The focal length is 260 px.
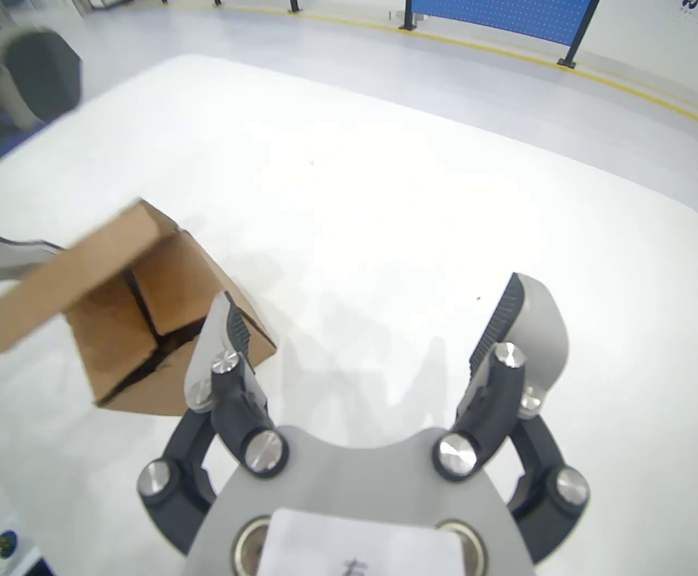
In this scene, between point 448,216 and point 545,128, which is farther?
point 545,128

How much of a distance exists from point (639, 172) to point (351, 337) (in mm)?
1989

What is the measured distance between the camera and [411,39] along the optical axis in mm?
2323

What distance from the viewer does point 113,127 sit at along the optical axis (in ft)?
1.276

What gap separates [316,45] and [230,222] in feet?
9.369

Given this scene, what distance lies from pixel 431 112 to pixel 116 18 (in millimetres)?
4994

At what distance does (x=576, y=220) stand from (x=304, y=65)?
249.9cm

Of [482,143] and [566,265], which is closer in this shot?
[566,265]

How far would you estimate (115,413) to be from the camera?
0.593 ft

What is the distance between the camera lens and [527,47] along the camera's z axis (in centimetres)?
215.6

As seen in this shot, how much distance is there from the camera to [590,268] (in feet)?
0.788

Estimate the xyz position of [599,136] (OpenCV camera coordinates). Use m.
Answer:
(1.460, -0.807, 1.487)

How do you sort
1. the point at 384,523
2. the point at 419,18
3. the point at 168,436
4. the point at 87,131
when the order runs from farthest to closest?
the point at 419,18
the point at 87,131
the point at 168,436
the point at 384,523

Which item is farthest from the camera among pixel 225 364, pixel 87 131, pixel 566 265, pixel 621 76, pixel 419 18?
pixel 419 18

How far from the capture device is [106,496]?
0.499 ft

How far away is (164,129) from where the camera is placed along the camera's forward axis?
0.382 meters

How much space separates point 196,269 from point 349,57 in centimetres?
268.5

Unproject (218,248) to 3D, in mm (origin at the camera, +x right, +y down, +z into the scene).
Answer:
(-139, -24, 261)

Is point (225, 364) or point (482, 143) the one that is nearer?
point (225, 364)

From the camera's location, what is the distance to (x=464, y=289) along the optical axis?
232 millimetres

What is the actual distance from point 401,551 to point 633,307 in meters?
0.297

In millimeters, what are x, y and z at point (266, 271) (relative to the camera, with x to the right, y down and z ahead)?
(-83, -1, 245)

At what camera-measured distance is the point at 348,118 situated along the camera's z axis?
38.2cm
